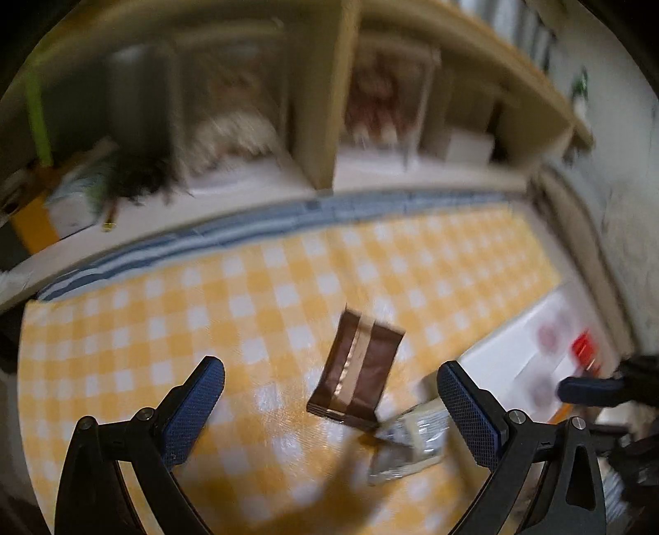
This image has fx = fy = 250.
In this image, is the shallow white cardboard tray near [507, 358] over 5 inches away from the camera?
Yes.
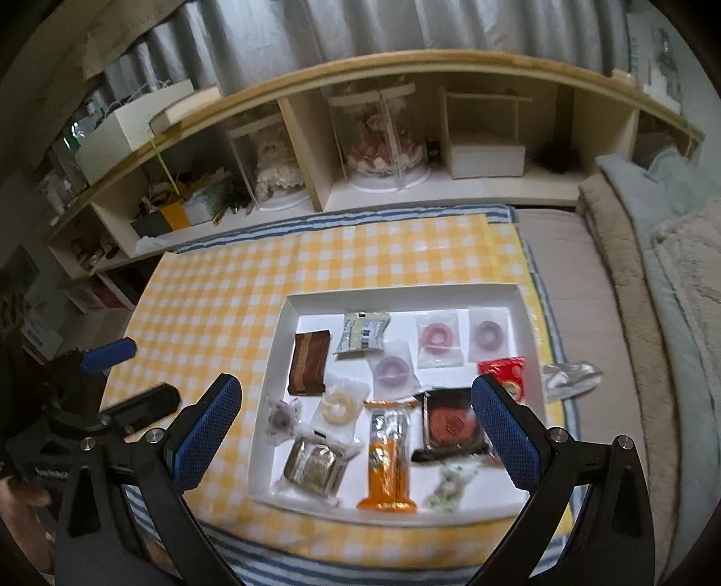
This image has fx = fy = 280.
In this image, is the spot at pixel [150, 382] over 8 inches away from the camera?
Yes.
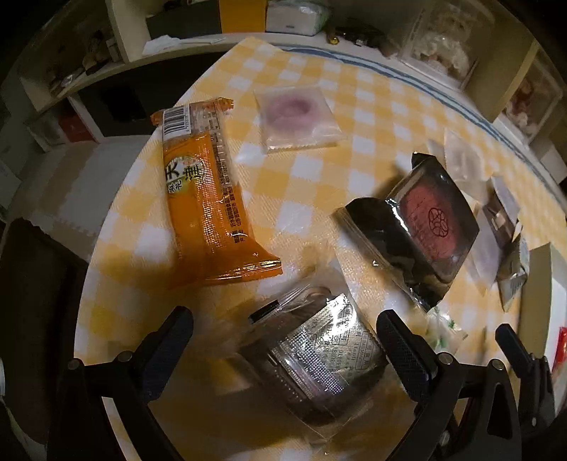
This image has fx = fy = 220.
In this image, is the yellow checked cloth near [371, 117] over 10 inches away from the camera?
No.
